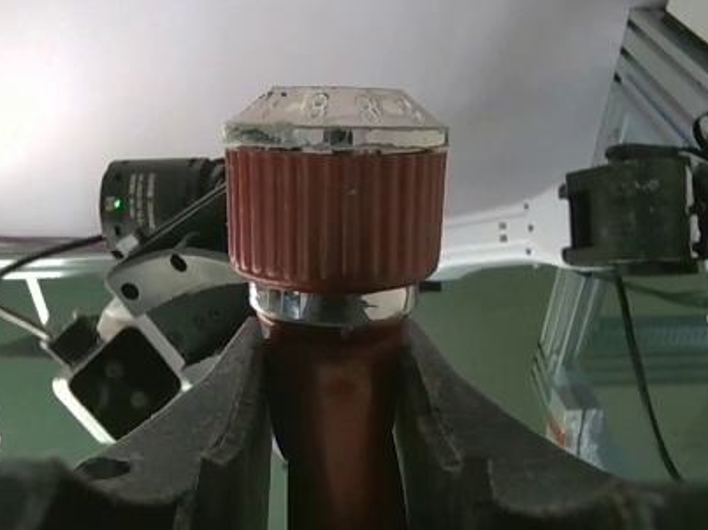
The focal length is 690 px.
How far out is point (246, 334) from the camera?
5.04 inches

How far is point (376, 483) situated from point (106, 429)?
211 mm

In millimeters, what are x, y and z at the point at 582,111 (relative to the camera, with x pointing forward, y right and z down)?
(780, 260, -175)

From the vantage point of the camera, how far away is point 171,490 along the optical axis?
2.48 inches

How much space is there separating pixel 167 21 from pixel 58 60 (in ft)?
0.40

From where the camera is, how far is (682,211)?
0.44 m

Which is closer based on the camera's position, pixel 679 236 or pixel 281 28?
pixel 679 236

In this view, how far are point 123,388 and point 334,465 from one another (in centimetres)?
21.1

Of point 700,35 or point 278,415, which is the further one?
point 700,35

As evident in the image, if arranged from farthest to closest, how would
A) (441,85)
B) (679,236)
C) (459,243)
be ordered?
(441,85)
(459,243)
(679,236)

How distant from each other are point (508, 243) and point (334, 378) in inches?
17.03

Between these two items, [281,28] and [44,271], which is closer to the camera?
[281,28]

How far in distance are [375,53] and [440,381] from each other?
659 mm

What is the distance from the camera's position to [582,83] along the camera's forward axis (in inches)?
29.86

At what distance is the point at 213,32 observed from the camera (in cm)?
69.1

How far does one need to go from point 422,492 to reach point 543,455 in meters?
0.02

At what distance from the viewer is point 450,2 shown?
0.69 meters

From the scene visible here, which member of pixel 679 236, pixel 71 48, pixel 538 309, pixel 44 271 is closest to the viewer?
pixel 679 236

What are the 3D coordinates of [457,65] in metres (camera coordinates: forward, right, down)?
(0.734, 0.111, -0.214)

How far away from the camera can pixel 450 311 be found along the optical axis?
0.95 m

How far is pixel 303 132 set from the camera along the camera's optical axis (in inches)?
4.18

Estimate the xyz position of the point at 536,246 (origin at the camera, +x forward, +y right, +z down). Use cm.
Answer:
(50.8, 13.5, -1.4)

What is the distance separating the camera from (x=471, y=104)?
0.76 metres
